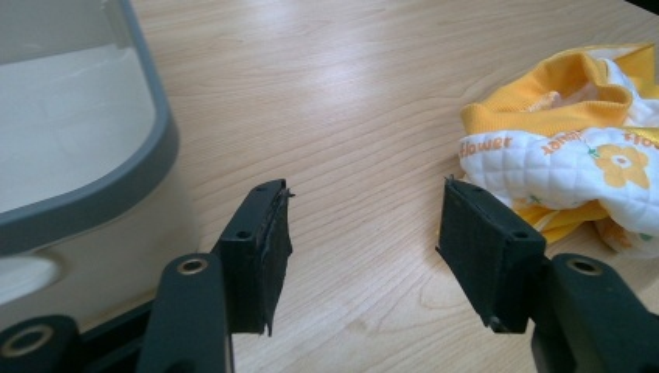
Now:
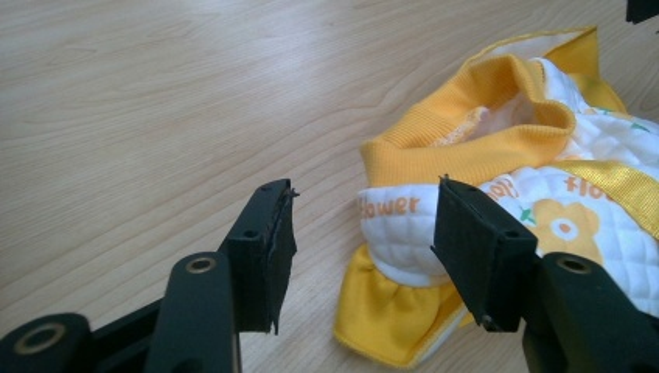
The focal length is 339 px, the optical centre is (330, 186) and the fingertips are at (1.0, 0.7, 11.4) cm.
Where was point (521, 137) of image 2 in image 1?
[587, 109]
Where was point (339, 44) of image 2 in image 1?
[427, 50]
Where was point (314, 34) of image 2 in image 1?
[406, 41]
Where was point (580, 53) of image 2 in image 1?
[638, 63]
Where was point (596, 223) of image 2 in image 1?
[645, 160]
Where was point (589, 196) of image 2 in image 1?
[641, 145]
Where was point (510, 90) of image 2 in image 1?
[578, 83]
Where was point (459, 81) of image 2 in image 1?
[536, 73]
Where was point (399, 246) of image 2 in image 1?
[493, 174]
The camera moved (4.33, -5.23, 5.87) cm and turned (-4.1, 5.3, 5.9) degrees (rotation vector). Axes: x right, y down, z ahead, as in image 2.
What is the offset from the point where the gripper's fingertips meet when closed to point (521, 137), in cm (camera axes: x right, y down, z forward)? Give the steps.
In image 1: (587, 109)
Lens distortion: small
Corrected for the turn = (587, 109) rotated by (4.1, -5.3, -5.9) degrees = (536, 65)
Shift in y = 65 - 137 = -72 px
Pixels from centre = 65 - 186 = -121 px
Depth = (focal length · move down - pixels from centre · move ahead) / shift = (339 · (-5.23) - (-121) · 5.87) / (-72) = (-1772.97 - (-710.27)) / (-72) = -1062.7 / (-72) = 14.8 cm
Right of the camera = (x - centre x) · depth / focal length = (521 - 330) · 14.8 / 339 = 8.3 cm
Down from the camera = (y - centre y) · depth / focal length = (137 - 186) · 14.8 / 339 = -2.1 cm
Offset = (right, down, depth) - fingertips = (8.3, -2.1, 14.8) - (1.0, 0.7, 11.4) = (7.3, -2.8, 3.4) cm
Between the fingers? no
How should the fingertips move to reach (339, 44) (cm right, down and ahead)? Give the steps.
In image 1: (427, 50)
Lens distortion: small
Corrected for the turn = (427, 50) rotated by (4.1, -5.3, -5.9) degrees = (381, 16)
Shift in x = 381 - 339 = 42 px
Pixels from centre = 381 - 330 = 51 px
Depth = (focal length · move right - pixels from centre · move ahead) / shift = (339 · 4.33 - 51 · 5.87) / 42 = (1467.87 - 299.37) / 42 = 1168.5 / 42 = 27.8 cm
Right of the camera = (x - centre x) · depth / focal length = (339 - 330) · 27.8 / 339 = 0.7 cm
Down from the camera = (y - centre y) · depth / focal length = (44 - 186) · 27.8 / 339 = -11.6 cm
Offset = (right, down, depth) - fingertips = (0.7, -11.6, 27.8) - (1.0, 0.7, 11.4) = (-0.3, -12.3, 16.4) cm
Between the fingers? no
